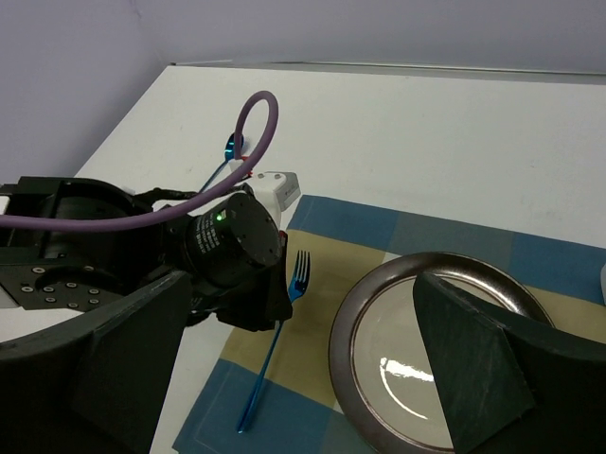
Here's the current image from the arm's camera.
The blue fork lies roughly 0.32 meters from the fingertips.
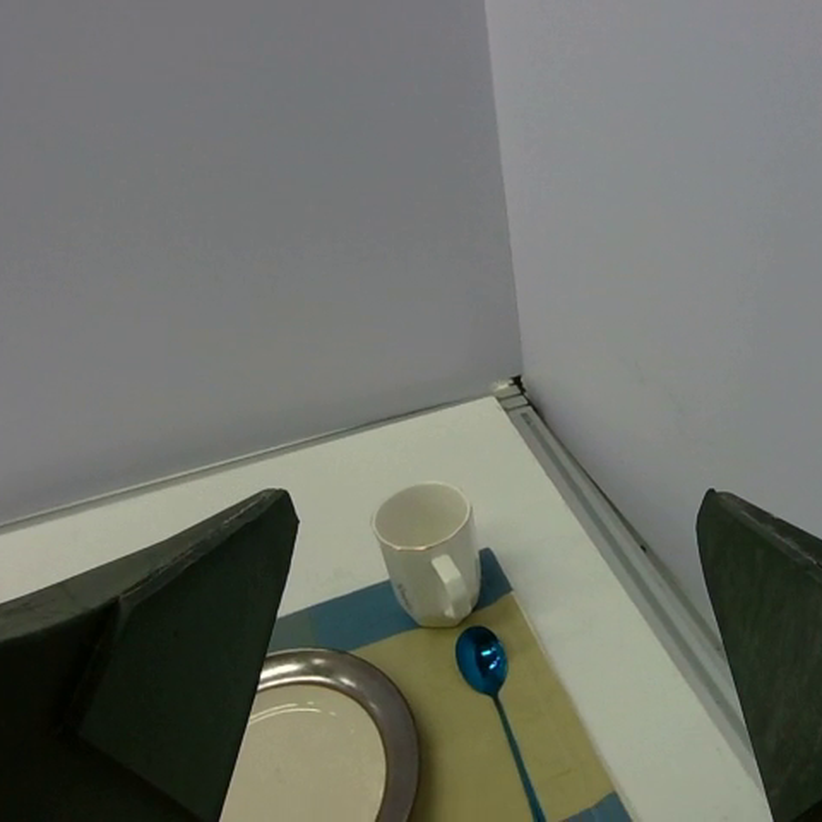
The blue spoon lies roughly 0.44 meters from the fingertips.
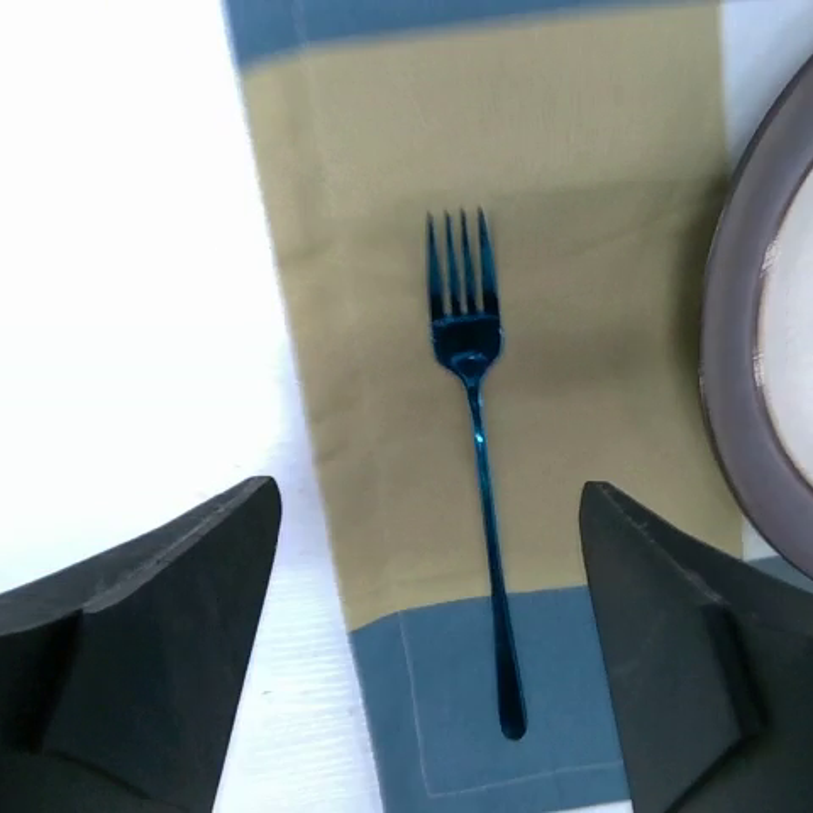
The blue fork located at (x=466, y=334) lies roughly 0.09 meters from the fingertips.
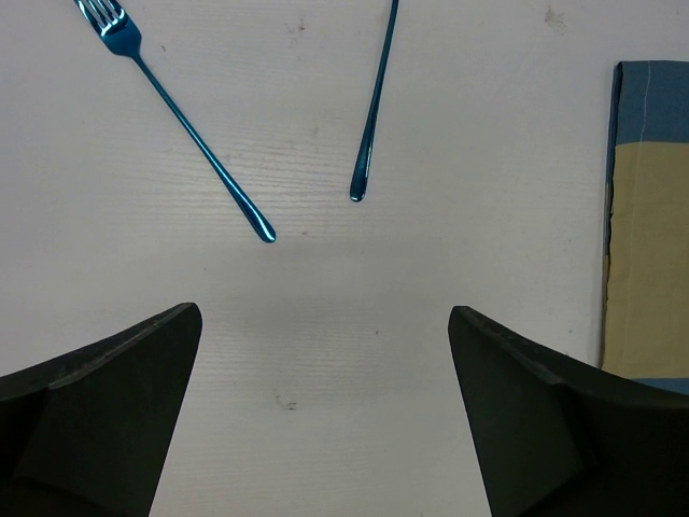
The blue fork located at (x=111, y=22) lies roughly 0.26 meters from the fingertips.
